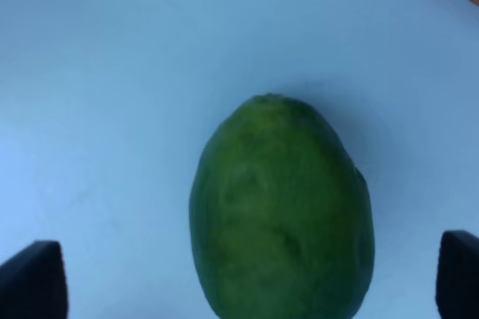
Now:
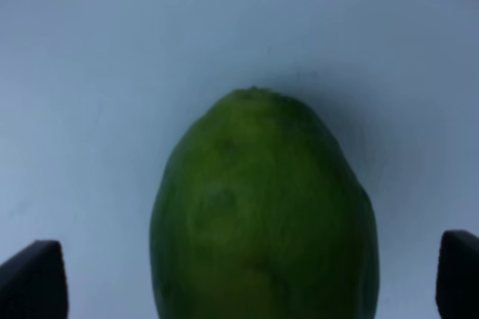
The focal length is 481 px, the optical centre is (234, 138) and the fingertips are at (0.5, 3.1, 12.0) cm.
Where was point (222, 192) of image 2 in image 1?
[245, 173]
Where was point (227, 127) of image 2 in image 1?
[249, 124]
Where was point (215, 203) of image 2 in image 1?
[241, 181]
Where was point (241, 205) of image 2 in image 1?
[261, 182]
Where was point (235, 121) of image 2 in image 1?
[254, 119]
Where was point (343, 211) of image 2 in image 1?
[339, 184]
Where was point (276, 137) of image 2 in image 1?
[287, 131]
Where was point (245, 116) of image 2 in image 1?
[262, 115]
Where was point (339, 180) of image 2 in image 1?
[336, 160]
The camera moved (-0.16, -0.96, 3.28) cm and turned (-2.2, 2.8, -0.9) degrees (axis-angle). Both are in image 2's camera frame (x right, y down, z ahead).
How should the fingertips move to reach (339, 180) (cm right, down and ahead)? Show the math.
Same point in image 1: (336, 160)
Lens distortion: small
Without the rotation = (336, 160) rotated by (2.2, -2.8, 0.9) degrees = (311, 143)
Shift in y = 143 - 180 = -37 px
Pixels from centre = 143 - 138 = 5 px
Depth = (focal length * move down - pixels from centre * move ahead) / shift = (481 * (-0.96) - 5 * 3.28) / (-37) = (-461.76 - 16.4) / (-37) = -478.16 / (-37) = 12.9 cm
Right of the camera = (x - centre x) * depth / focal length = (339 - 234) * 12.9 / 481 = 2.8 cm
Down from the camera = (y - centre y) * depth / focal length = (180 - 138) * 12.9 / 481 = 1.1 cm
From the fingertips = (right, down, depth) - fingertips = (2.8, 1.1, 12.9) - (0.5, 3.1, 12.0) = (2.3, -2.0, 0.9) cm
Between the fingers? no
